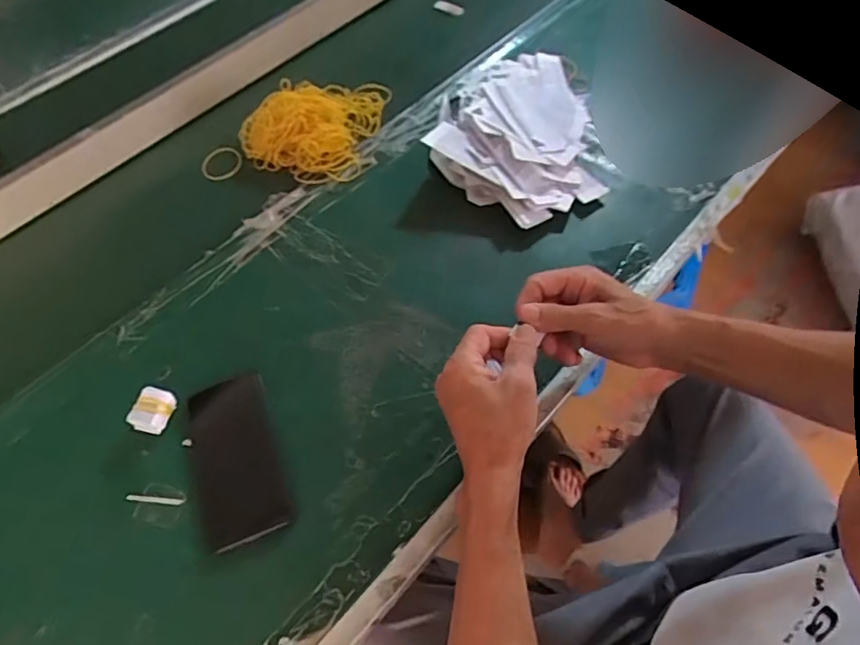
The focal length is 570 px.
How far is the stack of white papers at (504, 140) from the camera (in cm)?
72.7
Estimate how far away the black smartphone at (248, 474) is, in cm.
53.1
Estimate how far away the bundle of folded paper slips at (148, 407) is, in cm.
54.4
